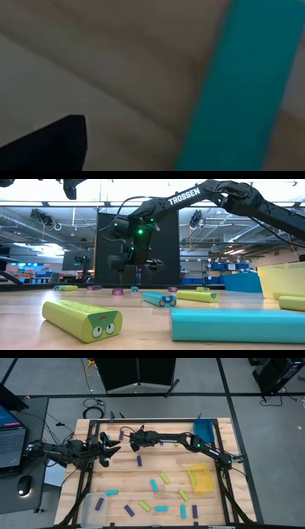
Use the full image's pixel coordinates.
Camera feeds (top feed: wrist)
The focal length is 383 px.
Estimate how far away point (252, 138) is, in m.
0.113
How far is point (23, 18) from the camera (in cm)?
13.1
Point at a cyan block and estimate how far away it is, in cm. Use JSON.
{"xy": [237, 105], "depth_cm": 11.5}
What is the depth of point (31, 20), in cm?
13.1
